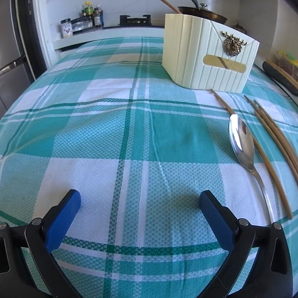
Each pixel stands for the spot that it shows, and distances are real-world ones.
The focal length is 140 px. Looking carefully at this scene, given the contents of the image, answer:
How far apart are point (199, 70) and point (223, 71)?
47 mm

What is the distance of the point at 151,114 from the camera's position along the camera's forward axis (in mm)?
170

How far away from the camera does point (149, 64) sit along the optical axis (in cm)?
27.8

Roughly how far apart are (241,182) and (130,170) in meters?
0.114

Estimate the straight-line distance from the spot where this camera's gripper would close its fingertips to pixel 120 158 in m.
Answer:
0.033

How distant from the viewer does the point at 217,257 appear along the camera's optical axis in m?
0.080

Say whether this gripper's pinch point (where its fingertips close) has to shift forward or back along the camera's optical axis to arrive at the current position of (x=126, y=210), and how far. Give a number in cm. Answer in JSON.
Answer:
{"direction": "back", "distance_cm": 2.6}

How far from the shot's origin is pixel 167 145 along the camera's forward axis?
0.472 ft

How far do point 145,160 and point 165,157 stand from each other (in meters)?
0.020

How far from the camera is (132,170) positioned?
0.409 feet

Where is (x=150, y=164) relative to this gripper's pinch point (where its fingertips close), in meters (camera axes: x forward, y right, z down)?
(0.000, 0.011, -0.024)

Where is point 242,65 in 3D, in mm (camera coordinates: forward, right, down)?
(179, 171, -148)

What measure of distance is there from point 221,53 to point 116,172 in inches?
8.92

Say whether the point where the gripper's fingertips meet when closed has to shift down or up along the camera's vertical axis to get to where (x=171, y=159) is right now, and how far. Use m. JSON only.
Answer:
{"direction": "up", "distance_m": 0.027}

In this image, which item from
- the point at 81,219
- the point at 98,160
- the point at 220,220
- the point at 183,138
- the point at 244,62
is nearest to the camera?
the point at 220,220

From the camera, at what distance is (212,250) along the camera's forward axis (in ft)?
0.276

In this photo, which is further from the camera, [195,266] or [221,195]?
[221,195]

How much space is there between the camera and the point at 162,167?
12.9cm

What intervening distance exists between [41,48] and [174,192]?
798 mm

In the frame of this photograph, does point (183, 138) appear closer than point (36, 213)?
No

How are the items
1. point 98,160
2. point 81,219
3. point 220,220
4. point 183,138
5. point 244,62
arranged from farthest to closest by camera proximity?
point 244,62
point 183,138
point 98,160
point 81,219
point 220,220

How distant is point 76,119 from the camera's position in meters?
0.162

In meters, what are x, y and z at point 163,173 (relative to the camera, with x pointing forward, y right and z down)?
(0.125, 0.013, 0.022)

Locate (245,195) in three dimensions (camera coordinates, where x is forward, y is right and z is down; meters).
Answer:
(0.113, 0.098, 0.046)

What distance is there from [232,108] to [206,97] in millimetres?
47

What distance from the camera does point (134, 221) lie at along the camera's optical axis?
98 millimetres
